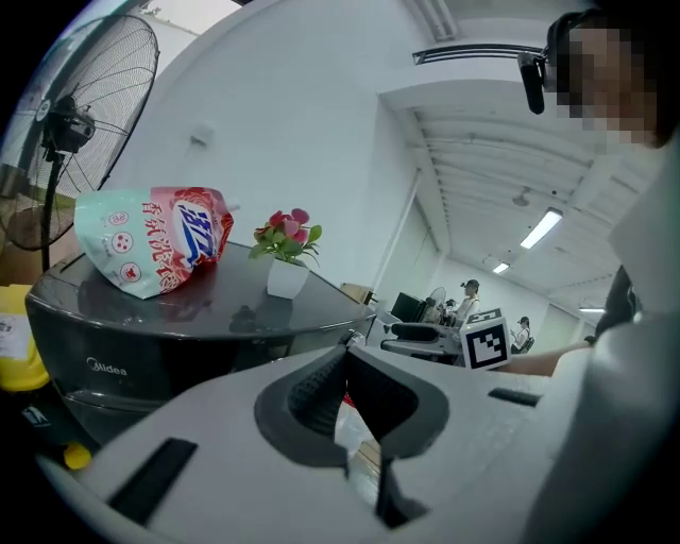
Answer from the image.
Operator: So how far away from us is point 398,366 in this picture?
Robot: 7 centimeters
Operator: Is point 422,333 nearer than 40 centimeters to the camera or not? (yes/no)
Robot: Yes
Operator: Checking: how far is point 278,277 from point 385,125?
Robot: 167 centimeters
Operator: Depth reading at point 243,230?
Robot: 76 centimeters
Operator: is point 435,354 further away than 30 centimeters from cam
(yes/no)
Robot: No
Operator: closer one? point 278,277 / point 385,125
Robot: Point 278,277
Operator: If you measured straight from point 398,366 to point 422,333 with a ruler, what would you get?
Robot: 25 centimeters
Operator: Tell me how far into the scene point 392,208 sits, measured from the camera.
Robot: 170 centimeters
